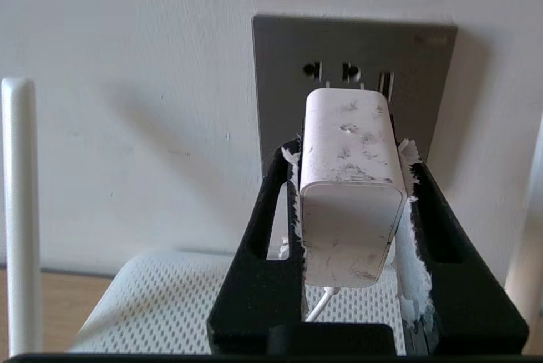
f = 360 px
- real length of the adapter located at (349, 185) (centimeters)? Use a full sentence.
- The length of the adapter located at (349, 185) is about 6.8 cm.
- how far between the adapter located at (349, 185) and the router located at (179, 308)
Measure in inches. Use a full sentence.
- Taking depth into account, the adapter located at (349, 185) and the router located at (179, 308) are 6.9 in apart.
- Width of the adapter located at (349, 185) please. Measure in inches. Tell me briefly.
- The width of the adapter located at (349, 185) is 1.1 in.
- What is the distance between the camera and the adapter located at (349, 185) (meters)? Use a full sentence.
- Relative to the camera, the adapter located at (349, 185) sits at a depth of 0.096 m.
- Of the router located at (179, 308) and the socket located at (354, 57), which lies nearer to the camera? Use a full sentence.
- Of the socket located at (354, 57) and the router located at (179, 308), the one nearer the lens is the socket.
